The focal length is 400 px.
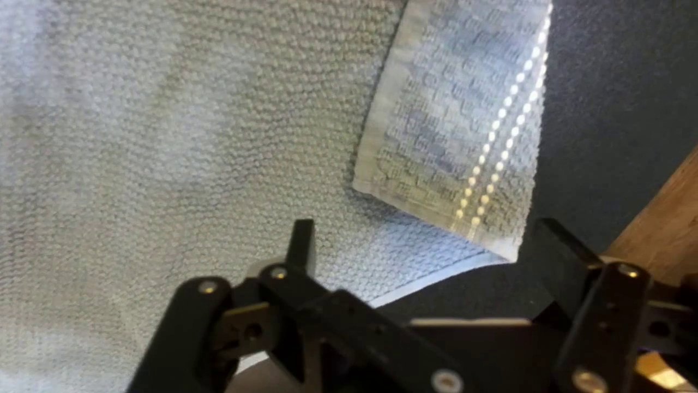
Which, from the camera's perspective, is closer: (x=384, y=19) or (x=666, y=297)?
(x=666, y=297)

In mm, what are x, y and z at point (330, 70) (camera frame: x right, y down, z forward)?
(-10, -56, 178)

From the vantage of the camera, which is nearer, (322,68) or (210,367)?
(210,367)

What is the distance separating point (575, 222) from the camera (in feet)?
0.711

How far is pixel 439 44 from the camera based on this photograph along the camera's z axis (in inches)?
6.91

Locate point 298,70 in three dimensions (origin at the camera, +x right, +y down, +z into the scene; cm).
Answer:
(-2.4, -5.6, 17.7)

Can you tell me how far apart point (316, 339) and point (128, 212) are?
0.504 ft

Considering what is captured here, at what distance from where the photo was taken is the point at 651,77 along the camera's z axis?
7.23 inches

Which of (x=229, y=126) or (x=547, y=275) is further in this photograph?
(x=229, y=126)

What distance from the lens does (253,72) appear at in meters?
0.177

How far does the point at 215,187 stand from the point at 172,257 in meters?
0.049

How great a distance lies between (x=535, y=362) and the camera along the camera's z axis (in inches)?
3.34

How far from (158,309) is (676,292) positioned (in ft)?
0.771

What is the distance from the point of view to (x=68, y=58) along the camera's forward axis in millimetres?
172

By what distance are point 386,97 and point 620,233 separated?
6.00 inches

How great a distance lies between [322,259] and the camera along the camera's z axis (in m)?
0.221

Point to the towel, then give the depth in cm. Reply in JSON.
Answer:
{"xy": [191, 164], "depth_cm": 19.2}

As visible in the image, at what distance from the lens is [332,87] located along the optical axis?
18.1 centimetres
